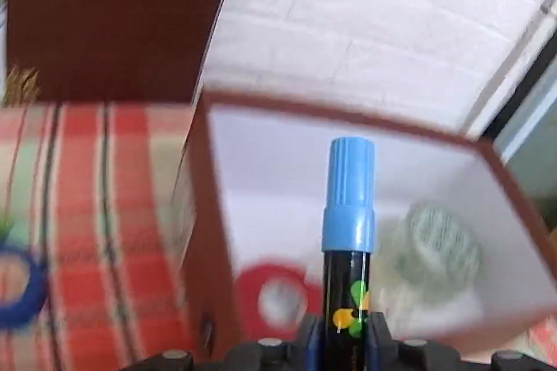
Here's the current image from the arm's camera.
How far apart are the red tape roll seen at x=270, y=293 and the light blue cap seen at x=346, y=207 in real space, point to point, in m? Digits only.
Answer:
0.191
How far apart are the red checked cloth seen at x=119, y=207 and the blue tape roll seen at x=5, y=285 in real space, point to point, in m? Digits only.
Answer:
0.115
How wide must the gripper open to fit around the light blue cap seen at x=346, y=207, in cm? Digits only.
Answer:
1.4
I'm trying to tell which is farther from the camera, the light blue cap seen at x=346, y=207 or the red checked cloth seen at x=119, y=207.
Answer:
red checked cloth
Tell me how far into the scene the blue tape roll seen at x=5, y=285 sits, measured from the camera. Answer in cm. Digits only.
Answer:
21.6
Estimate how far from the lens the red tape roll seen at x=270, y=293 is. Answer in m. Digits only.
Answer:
0.302
